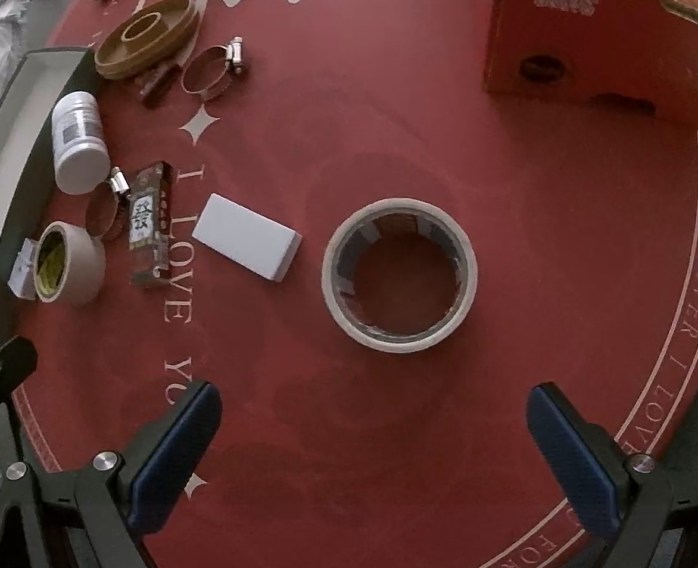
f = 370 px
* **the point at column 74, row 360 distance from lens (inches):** 7.5
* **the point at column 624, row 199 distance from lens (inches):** 5.2
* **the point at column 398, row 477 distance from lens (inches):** 5.6
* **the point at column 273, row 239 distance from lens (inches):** 6.1
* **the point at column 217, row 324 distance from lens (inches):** 6.6
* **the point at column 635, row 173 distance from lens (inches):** 5.2
